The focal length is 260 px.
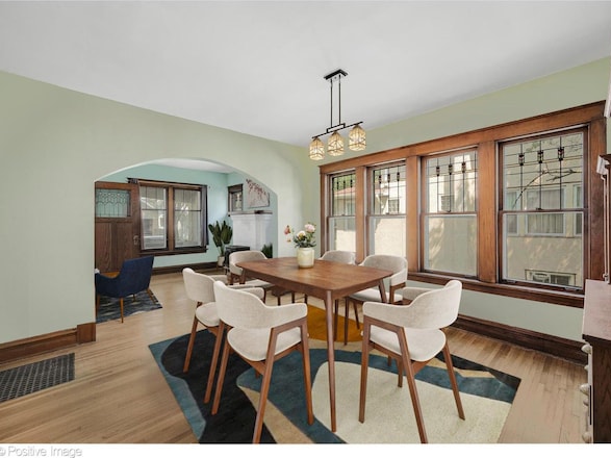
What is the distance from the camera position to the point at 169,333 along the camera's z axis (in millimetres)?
3155

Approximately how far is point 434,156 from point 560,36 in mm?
1641

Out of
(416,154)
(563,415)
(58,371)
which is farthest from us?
(416,154)

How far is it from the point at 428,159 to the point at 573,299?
216 cm

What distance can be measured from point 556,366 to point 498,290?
798 mm

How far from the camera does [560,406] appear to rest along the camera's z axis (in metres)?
1.76

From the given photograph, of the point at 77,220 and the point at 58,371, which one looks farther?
the point at 77,220

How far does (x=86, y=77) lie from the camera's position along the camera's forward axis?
2.64 metres

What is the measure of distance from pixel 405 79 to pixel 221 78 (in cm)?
183

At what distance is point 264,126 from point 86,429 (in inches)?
145

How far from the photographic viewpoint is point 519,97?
2.65 m

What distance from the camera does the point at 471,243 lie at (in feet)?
10.5

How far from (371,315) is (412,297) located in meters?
0.63

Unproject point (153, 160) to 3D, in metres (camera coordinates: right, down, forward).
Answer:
(-1.98, -0.89, 3.53)

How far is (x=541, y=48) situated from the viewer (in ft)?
6.76

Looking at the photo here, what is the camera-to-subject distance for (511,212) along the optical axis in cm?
283

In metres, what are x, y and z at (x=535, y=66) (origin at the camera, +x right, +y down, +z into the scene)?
(2.11, -1.49, 2.31)

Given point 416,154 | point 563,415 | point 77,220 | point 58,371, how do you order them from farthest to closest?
1. point 416,154
2. point 77,220
3. point 58,371
4. point 563,415

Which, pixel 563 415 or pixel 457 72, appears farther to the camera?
pixel 457 72

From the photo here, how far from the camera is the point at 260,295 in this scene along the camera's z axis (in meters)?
2.10

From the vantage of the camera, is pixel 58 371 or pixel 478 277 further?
pixel 478 277

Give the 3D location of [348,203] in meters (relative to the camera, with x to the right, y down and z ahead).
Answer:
(0.77, -0.45, 4.65)

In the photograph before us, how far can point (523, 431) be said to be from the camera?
157cm
